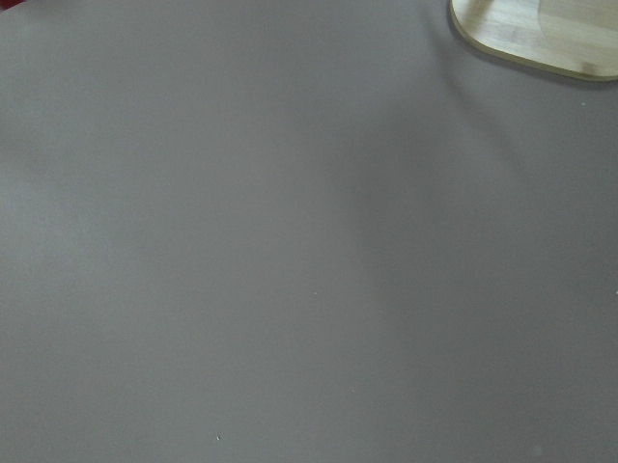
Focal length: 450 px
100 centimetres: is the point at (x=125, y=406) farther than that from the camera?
Nope.
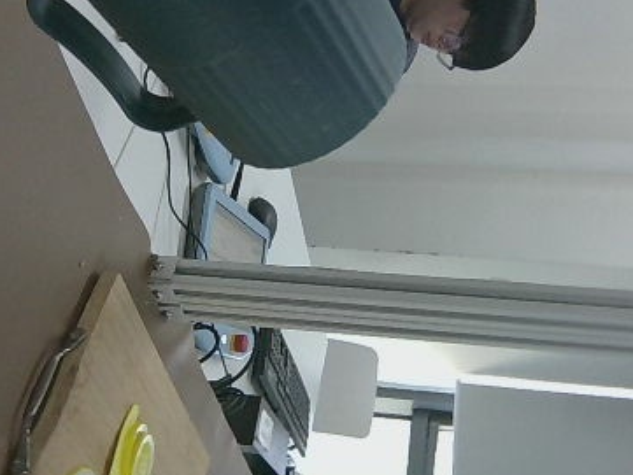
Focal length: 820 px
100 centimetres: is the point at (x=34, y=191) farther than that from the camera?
Nope.
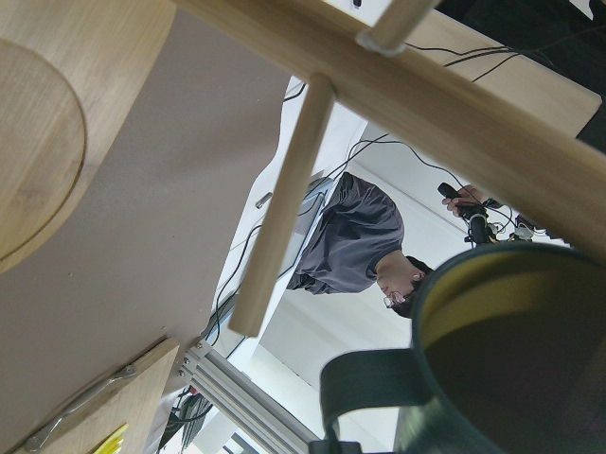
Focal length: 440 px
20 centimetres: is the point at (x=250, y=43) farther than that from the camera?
Nope.
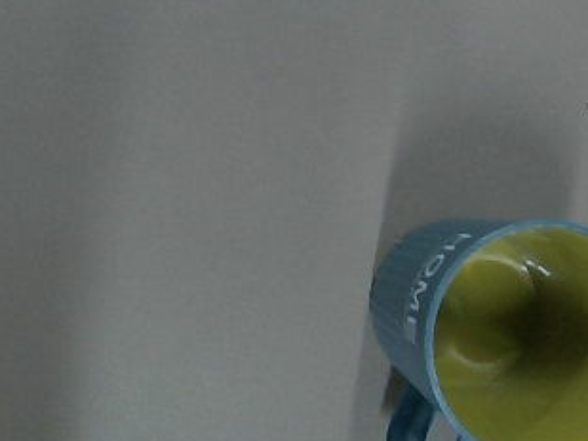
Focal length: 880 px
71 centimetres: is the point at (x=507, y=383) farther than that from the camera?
Nope.
